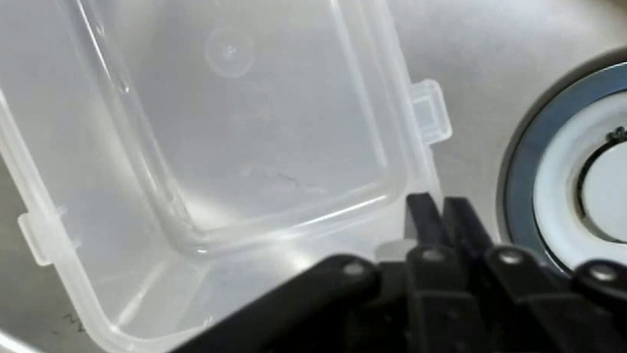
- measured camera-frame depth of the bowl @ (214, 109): 25.4cm
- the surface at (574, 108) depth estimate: 37.0cm
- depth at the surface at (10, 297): 46.7cm
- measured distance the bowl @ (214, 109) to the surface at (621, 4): 26.0cm
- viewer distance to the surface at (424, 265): 12.3cm
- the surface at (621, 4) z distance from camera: 33.7cm
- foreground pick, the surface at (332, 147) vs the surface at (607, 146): the surface at (332, 147)
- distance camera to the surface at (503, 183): 38.4cm
